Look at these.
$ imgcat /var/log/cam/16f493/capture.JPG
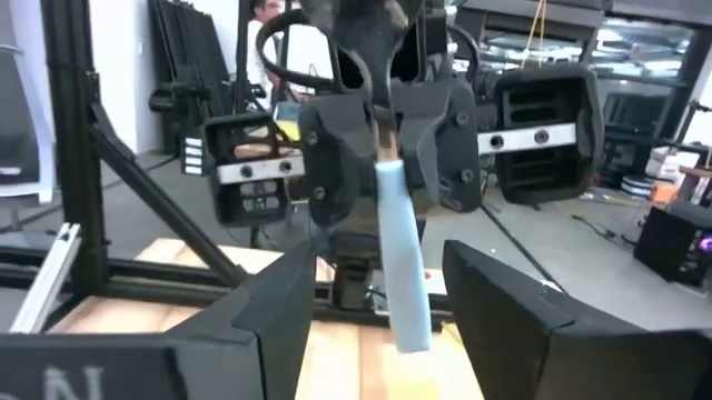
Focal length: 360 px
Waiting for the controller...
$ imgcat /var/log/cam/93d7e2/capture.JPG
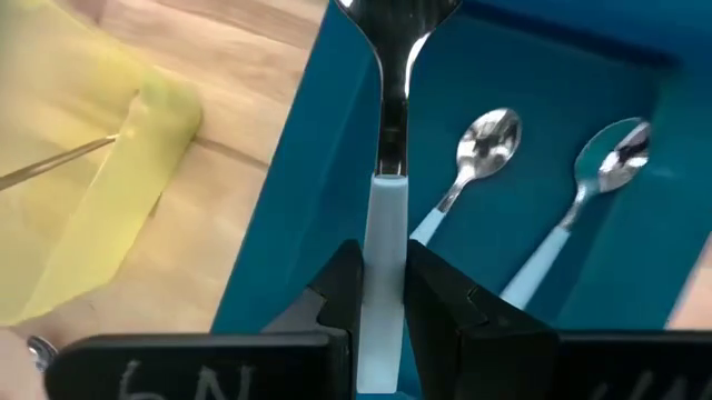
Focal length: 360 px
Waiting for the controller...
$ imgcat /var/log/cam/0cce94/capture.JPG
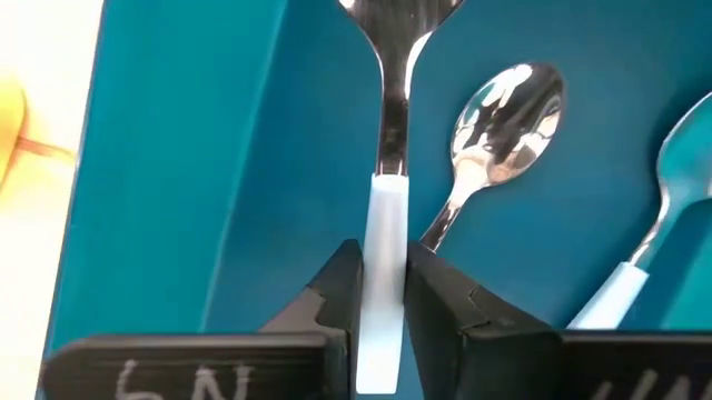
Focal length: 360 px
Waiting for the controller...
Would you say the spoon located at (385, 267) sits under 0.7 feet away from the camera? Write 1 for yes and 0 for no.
1

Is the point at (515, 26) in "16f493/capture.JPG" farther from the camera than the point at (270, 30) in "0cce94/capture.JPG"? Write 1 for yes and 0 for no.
1

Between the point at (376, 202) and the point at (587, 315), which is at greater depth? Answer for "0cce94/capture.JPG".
point at (587, 315)

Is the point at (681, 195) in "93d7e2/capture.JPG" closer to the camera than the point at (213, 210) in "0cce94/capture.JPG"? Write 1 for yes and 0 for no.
0

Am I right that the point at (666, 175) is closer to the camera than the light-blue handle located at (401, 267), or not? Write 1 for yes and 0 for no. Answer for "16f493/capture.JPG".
0

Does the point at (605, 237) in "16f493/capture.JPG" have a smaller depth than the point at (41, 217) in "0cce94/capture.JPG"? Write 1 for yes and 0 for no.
0

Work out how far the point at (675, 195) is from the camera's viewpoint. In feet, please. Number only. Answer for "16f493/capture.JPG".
10

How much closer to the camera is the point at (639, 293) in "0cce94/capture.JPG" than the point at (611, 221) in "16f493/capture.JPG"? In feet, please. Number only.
12

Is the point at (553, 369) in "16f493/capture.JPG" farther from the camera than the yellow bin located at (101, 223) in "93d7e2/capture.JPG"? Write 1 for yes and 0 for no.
0

